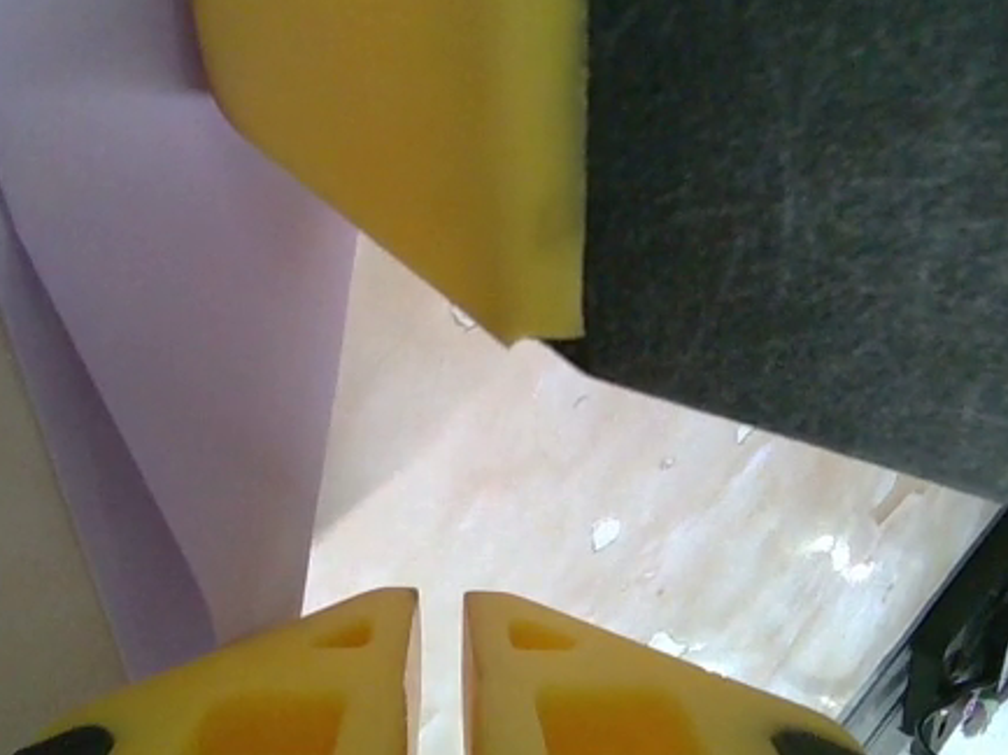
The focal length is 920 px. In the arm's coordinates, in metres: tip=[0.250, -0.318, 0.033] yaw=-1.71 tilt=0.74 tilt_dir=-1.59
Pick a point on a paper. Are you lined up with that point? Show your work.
Paper: at (77, 85)
Spot straight below the gripper: (335, 553)
Error right in the picture: about -0.023 m
Error up in the picture: about 0.055 m
Picture right, in the arm's axes = (cos(yaw), sin(yaw)) = (cos(-1.71), sin(-1.71)) = (-0.139, -0.990)
Picture up, in the arm's axes = (-sin(yaw), cos(yaw)) = (0.990, -0.139)
Move = error right * picture right + error up * picture up = -0.023 * (-0.139, -0.990) + 0.055 * (0.990, -0.139) = (0.058, 0.015) m
Target = tip + move = (0.250, -0.318) + (0.058, 0.015) = (0.308, -0.303) m
Distance to move = sqrt(0.058^2 + 0.015^2) = 0.060 m
Lined up (within 0.02 m)? 0.060 >= 0.02, so no
